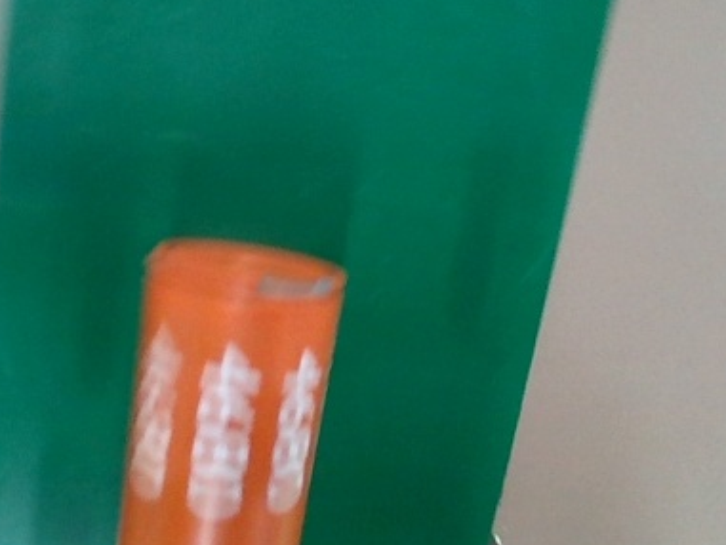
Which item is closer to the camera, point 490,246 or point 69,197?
point 69,197

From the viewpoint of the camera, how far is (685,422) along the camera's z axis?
0.317 metres

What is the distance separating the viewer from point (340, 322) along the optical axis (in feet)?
0.644

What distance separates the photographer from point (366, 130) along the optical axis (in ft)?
0.618

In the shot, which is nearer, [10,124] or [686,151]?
[10,124]

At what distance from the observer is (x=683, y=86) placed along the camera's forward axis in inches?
11.34

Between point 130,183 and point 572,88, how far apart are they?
0.115 metres

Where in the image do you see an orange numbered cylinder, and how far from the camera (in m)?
[227, 444], 0.157 m

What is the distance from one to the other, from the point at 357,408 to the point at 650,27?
181 millimetres

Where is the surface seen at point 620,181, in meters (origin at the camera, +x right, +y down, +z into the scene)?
(0.095, -0.034, 0.289)

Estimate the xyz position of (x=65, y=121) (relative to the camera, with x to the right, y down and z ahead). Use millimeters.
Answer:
(-71, -36, 171)

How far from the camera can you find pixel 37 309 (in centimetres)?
17.7

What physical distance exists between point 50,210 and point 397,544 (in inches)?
5.25

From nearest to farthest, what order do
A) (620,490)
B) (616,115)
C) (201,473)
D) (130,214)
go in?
(201,473) → (130,214) → (616,115) → (620,490)

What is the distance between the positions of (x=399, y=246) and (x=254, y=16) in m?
0.068

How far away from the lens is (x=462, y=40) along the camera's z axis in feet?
0.622

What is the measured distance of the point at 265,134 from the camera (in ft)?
0.600

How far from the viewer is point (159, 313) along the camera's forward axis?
15.9cm
